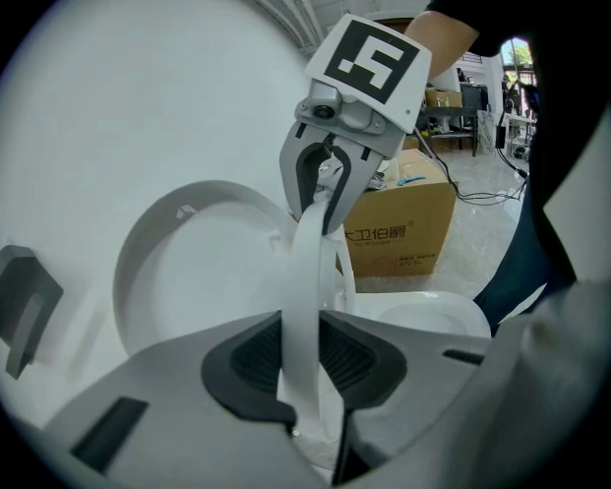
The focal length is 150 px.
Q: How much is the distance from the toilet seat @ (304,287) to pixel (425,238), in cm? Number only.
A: 87.8
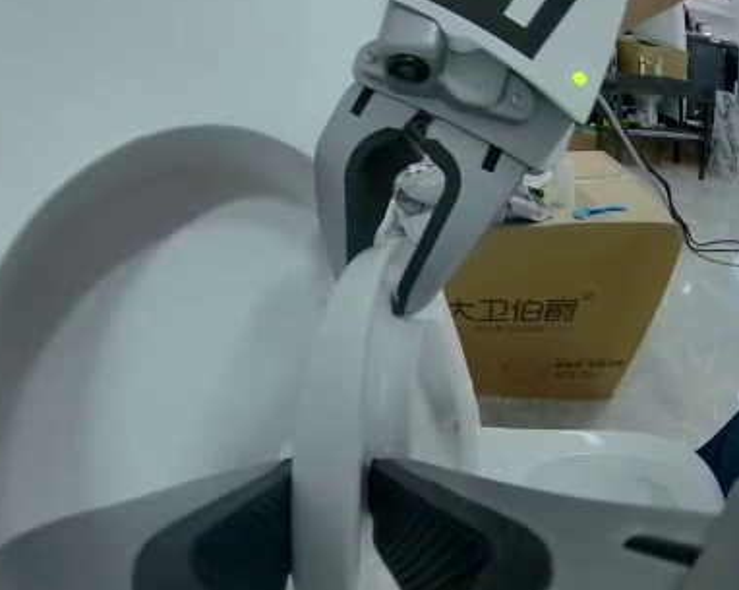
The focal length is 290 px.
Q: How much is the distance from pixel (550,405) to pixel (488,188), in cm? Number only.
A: 105.9
